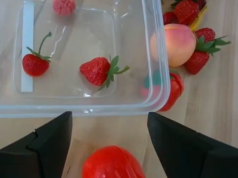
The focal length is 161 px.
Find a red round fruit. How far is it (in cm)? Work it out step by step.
Pixel: (109, 163)
Edge pixels: (84, 161), (138, 161)
Size in the image = 138 - 84 = 54 px
Physical size ~ 5.0 cm
Distance = focal length * physical size / size in the image = 161 * 5.0 / 54 = 14.9 cm
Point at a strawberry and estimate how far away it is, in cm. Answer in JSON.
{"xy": [97, 70], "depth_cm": 17.2}
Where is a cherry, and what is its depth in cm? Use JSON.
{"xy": [35, 65], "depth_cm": 16.7}
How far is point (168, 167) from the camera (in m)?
0.08
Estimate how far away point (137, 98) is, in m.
0.20
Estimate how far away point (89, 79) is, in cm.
17.7
